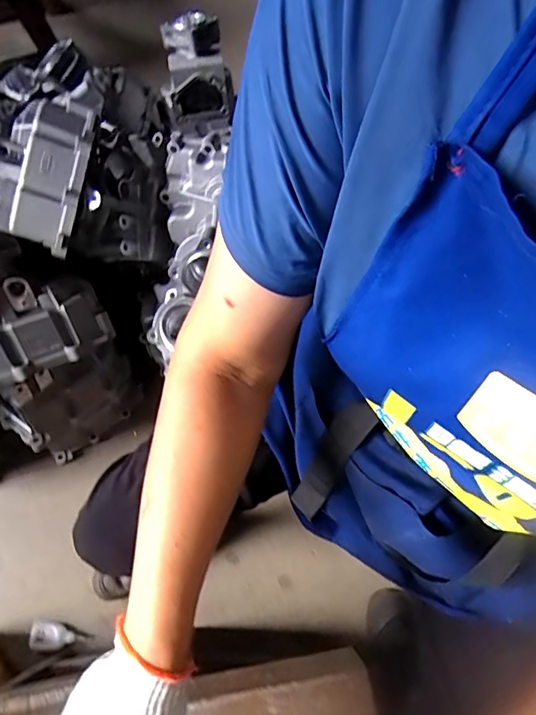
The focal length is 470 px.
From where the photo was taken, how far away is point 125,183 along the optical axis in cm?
77.6

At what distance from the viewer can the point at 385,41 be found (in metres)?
0.176

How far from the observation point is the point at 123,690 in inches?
12.42

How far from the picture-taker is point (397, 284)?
240mm

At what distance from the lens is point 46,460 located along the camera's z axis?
3.234 feet

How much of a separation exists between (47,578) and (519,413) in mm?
914

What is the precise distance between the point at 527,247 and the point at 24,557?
0.987 meters

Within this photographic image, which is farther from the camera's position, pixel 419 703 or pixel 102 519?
pixel 419 703

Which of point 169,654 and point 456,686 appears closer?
point 169,654

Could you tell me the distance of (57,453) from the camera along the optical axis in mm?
940

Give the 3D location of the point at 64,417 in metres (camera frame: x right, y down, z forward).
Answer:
(-0.360, 0.106, 0.821)

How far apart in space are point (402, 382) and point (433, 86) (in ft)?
0.496

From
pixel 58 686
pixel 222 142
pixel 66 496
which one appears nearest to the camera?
pixel 58 686

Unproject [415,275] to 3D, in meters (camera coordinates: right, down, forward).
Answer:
(0.073, -0.041, 0.231)

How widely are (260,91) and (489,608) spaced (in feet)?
1.497

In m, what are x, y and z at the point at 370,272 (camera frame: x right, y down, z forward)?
(0.054, -0.045, 0.245)

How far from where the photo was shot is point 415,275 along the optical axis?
0.758ft

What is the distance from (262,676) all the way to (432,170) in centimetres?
56.2

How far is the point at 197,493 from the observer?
0.323m

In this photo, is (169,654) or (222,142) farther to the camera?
(222,142)

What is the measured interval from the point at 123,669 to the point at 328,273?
0.304 metres

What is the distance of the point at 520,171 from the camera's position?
18.6cm

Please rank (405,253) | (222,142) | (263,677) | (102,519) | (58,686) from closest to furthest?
1. (405,253)
2. (102,519)
3. (263,677)
4. (58,686)
5. (222,142)
